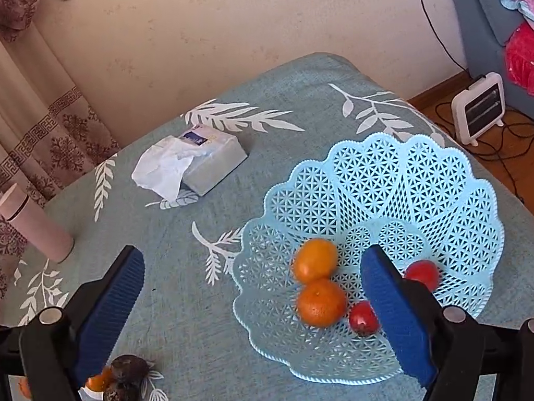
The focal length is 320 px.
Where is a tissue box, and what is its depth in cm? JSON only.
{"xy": [225, 154], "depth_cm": 44.8}
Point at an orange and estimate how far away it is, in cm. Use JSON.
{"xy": [320, 302], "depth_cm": 22.0}
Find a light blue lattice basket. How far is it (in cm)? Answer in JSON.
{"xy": [413, 198], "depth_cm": 26.2}
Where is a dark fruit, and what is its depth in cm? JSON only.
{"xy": [121, 399], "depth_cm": 23.3}
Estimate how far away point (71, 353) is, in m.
0.06
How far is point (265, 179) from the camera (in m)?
0.41
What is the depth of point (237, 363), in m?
0.24
